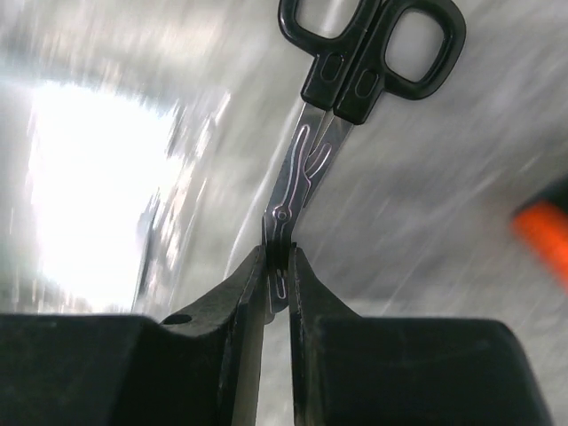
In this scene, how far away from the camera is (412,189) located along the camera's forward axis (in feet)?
0.459

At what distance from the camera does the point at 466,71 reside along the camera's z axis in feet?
0.404

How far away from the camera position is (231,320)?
0.073 m

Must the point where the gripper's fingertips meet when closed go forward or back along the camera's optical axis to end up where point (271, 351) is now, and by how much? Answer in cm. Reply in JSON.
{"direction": "forward", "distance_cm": 2.3}

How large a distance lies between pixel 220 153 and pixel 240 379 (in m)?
0.085

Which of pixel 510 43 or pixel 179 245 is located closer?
pixel 510 43

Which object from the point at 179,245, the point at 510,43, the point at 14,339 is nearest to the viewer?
the point at 14,339

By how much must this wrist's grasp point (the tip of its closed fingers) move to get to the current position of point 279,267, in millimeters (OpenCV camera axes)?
(0, 6, 3)

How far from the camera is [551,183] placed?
137 millimetres

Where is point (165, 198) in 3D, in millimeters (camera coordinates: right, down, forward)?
(-51, -5, 142)

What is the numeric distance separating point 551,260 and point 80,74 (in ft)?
0.592

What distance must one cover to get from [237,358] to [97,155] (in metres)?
0.102

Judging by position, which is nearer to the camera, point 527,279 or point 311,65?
point 311,65

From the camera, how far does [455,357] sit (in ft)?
0.101

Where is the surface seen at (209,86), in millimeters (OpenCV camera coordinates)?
(-30, -45, 126)

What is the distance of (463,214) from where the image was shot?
0.144 m

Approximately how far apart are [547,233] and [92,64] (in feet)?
0.566

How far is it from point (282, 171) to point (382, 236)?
0.051m

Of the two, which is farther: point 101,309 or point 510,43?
point 101,309

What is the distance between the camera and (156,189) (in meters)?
0.140

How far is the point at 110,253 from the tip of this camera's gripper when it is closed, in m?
0.073

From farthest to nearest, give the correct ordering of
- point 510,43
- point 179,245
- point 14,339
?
point 179,245
point 510,43
point 14,339

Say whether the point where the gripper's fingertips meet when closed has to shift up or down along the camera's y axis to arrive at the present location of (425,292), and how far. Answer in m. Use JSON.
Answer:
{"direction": "down", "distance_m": 0.019}

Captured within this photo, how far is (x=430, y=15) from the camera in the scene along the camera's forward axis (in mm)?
116

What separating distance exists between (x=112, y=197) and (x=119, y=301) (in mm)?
51

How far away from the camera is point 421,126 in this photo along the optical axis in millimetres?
130

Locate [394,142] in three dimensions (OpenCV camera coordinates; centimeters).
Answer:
(4.0, -2.6, 13.3)
